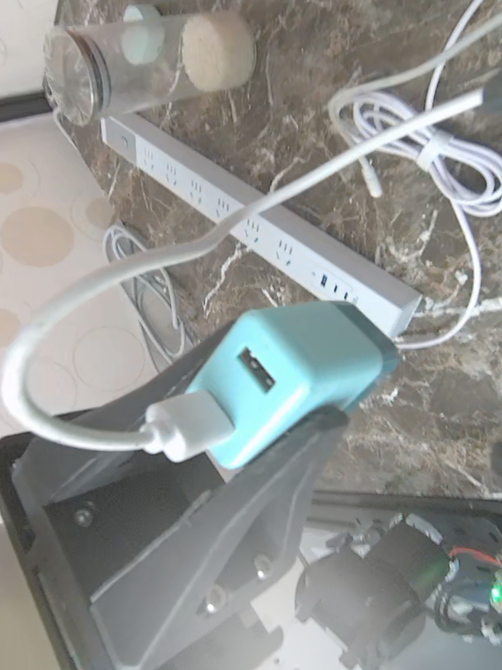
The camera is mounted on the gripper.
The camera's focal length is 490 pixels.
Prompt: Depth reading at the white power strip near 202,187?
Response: 50 centimeters

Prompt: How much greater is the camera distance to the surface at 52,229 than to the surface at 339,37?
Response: 43 centimeters

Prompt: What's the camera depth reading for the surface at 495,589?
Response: 49 centimeters

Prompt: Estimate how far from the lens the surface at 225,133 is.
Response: 48 centimeters

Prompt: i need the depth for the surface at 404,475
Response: 54 centimeters

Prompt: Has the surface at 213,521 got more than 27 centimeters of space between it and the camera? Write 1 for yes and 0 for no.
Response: 0

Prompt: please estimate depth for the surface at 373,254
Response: 42 centimeters

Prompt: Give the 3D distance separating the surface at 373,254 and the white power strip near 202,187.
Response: 19 centimeters

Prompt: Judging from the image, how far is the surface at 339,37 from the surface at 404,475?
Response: 42 centimeters

